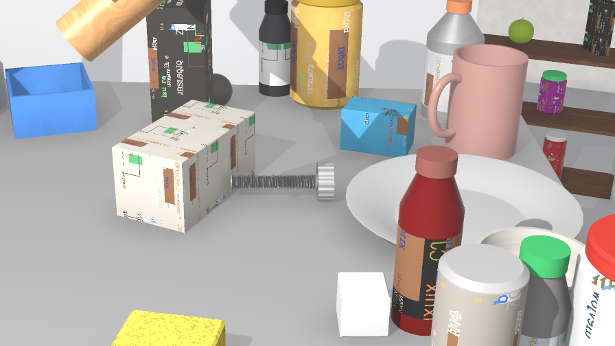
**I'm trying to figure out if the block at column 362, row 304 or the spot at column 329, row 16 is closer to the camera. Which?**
The block at column 362, row 304 sits closer.

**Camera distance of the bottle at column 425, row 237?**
0.631 m from the camera.

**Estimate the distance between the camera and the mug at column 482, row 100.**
Roughly 0.933 m from the viewpoint.

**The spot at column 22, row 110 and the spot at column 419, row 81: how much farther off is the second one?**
Roughly 0.524 m.

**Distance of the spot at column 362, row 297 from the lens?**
About 0.648 m.

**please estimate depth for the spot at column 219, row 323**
It's 0.619 m away.

